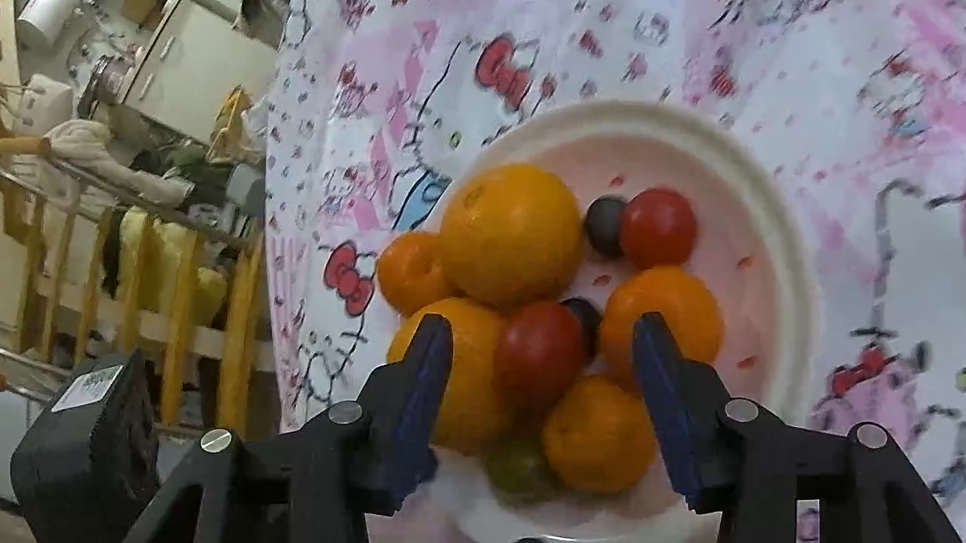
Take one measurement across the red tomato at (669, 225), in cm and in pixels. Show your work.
Real size ≈ 2.8 cm
Endpoints: (621, 231), (696, 222)
Size in the image = √((696 − 621)² + (231 − 222)²) = 76 px
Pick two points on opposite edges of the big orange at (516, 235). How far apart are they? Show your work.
Real size ≈ 5.8 cm
Endpoints: (441, 239), (581, 232)
Size in the image = √((581 − 441)² + (239 − 232)²) = 140 px
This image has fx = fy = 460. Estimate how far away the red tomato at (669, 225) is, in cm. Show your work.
Distance from the camera = focal length × real size ÷ size in the image = 460 × 2.8 ÷ 76 = 16.9 cm
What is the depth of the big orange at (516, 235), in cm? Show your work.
Distance from the camera = focal length × real size ÷ size in the image = 460 × 5.8 ÷ 140 = 19.1 cm
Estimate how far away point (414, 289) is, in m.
0.20
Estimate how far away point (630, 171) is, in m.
0.19
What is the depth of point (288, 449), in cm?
6.9
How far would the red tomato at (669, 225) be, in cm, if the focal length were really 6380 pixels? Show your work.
Distance from the camera = focal length × real size ÷ size in the image = 6380 × 2.8 ÷ 76 = 235.1 cm
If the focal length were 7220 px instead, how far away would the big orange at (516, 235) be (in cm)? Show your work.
Distance from the camera = focal length × real size ÷ size in the image = 7220 × 5.8 ÷ 140 = 299.1 cm
